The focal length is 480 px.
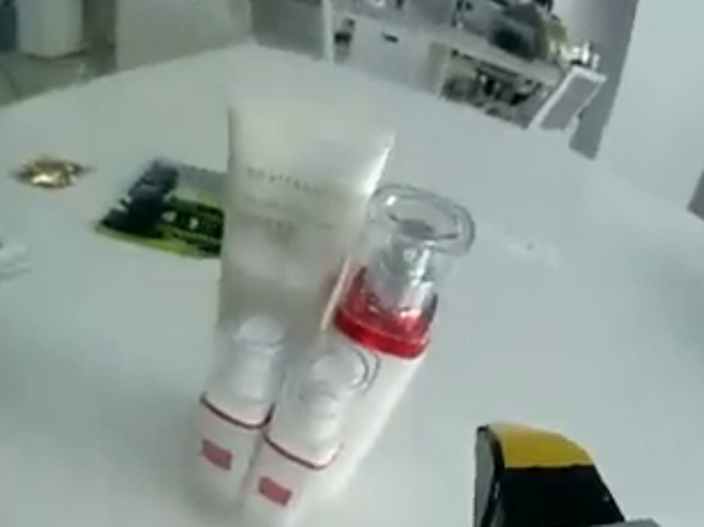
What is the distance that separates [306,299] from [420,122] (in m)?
0.735

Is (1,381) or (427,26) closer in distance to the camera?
(1,381)

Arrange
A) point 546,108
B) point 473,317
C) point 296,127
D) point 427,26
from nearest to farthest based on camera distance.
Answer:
1. point 296,127
2. point 473,317
3. point 546,108
4. point 427,26

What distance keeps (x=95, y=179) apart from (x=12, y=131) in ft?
0.590

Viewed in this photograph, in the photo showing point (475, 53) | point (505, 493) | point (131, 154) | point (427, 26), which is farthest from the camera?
point (427, 26)

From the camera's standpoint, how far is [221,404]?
0.581ft

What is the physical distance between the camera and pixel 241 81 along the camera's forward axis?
831 millimetres

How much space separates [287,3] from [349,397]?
6.766 feet

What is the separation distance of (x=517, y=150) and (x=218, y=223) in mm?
662

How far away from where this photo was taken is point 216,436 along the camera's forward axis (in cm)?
18.7

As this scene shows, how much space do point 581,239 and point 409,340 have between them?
1.785 feet

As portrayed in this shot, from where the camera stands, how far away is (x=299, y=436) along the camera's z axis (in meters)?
0.169

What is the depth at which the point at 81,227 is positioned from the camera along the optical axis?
37.2cm

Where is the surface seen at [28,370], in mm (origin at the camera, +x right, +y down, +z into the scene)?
(-192, 71, 245)

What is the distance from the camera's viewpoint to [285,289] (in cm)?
19.1

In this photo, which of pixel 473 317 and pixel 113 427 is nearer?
pixel 113 427

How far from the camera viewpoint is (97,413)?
0.242 meters

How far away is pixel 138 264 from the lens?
0.356 metres

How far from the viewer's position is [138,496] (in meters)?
0.213

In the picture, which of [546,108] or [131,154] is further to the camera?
[546,108]

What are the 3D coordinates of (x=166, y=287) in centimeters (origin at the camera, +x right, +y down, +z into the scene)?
(-13.8, 1.9, 34.5)

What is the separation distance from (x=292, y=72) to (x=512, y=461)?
38.85 inches

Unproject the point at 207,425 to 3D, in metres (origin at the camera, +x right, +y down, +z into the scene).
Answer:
(-0.056, 0.067, 0.186)
